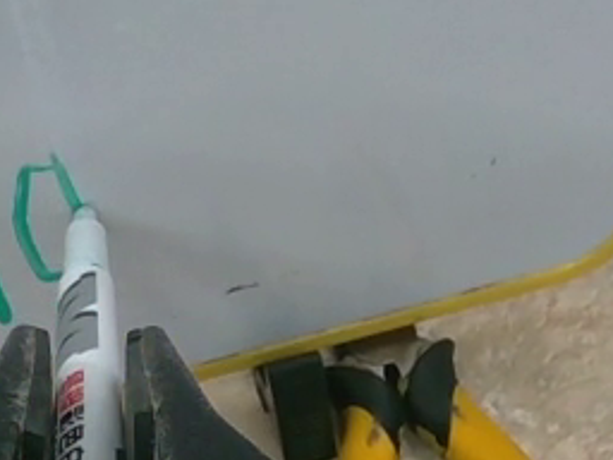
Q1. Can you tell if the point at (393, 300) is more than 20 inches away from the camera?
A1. no

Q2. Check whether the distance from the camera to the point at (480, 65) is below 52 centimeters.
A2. yes

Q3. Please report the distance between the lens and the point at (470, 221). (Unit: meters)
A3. 0.243

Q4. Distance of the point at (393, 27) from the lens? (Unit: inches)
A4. 7.8

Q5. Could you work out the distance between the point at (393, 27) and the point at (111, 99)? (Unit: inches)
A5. 2.1

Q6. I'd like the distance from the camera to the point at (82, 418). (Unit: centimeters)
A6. 12.5

